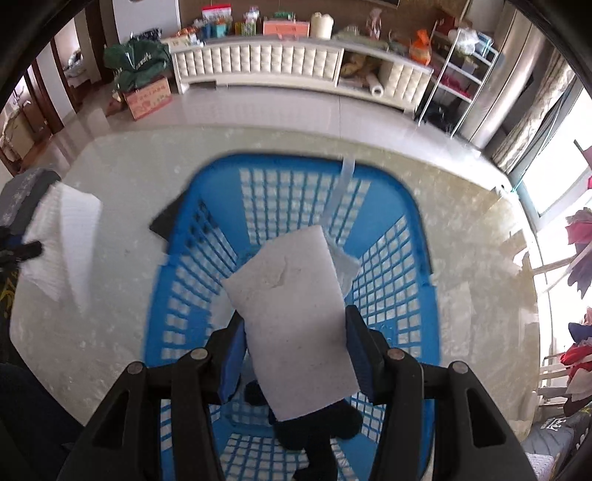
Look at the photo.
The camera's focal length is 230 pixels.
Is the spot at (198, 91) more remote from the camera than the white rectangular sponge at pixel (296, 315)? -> Yes
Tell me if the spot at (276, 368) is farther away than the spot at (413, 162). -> No
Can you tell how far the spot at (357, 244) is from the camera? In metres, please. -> 0.232
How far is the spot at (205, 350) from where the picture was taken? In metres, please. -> 0.075
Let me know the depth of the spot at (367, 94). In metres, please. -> 1.175
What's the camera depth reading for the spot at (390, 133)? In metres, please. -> 1.118
